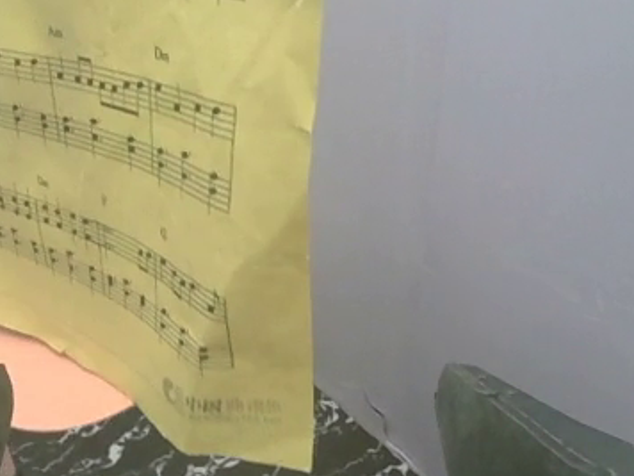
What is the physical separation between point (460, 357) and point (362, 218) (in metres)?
0.15

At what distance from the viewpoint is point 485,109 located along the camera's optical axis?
563 mm

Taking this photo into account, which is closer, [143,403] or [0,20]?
[0,20]

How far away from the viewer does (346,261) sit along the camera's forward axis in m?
0.77

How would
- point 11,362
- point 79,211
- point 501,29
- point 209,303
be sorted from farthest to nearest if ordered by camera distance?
point 501,29
point 11,362
point 79,211
point 209,303

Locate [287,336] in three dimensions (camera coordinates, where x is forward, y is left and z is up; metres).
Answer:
(0.169, 0.007, -0.022)

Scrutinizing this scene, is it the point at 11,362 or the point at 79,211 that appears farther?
the point at 11,362

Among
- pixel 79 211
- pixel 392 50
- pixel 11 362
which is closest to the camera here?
pixel 79 211

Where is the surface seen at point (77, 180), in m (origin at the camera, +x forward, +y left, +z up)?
(0.196, 0.062, 0.015)

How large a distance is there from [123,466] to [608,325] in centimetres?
49.9

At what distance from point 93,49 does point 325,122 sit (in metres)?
0.55

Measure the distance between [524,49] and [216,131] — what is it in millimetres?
406

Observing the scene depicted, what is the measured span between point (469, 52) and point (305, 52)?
0.44 meters

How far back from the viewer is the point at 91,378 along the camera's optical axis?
0.23 metres

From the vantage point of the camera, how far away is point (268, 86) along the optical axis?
0.14 m

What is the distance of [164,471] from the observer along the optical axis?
2.550ft

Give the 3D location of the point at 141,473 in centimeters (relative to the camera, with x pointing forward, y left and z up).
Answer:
(77.4, 18.2, -24.3)

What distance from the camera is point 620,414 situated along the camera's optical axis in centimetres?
55.6

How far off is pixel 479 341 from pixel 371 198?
0.16 metres

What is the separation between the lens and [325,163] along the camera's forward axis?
74.2 centimetres

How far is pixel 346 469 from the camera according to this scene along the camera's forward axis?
78.1 centimetres

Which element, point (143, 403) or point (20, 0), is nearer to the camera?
point (20, 0)

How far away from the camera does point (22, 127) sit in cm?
20.1
